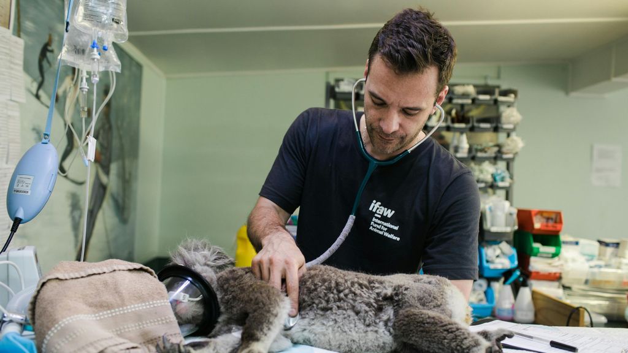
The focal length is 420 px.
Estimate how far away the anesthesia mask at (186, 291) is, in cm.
86.9
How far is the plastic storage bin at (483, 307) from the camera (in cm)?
363.5
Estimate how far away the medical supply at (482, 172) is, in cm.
379.9
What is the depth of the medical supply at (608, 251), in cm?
370.1
